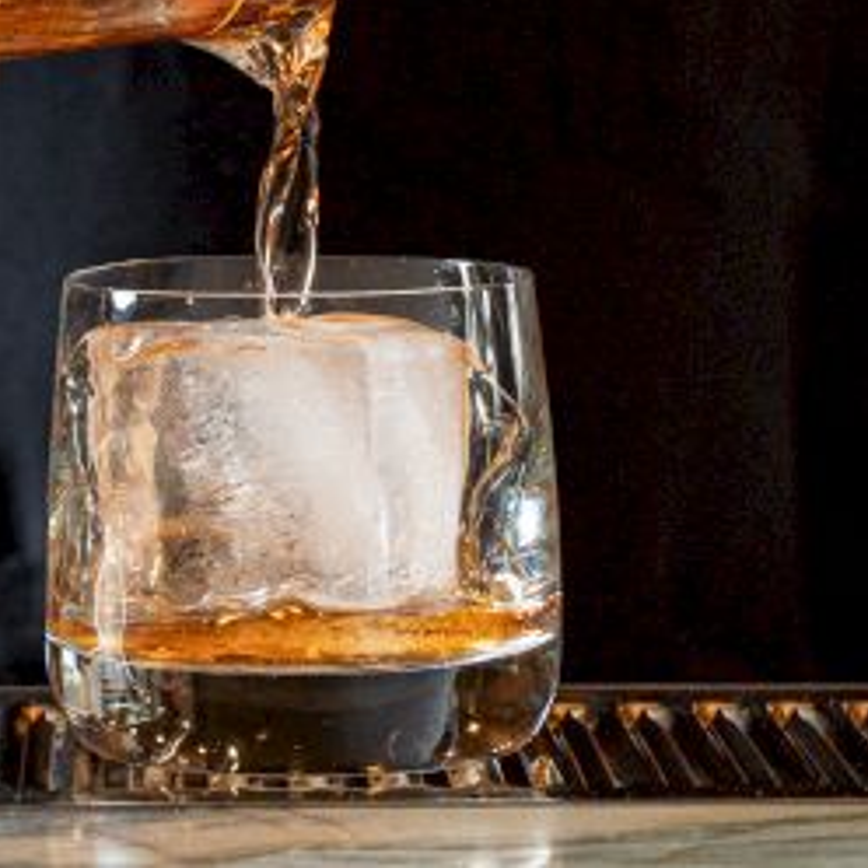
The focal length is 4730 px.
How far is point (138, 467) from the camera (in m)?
0.800
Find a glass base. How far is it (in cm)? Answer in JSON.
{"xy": [302, 719], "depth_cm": 78.9}
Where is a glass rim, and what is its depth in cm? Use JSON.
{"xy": [327, 285], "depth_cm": 84.5}
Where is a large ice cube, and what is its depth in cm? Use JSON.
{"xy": [278, 463], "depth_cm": 78.8}
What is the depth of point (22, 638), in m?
1.041
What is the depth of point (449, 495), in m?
0.800
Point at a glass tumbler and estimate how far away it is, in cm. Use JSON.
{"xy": [302, 519], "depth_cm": 78.7}
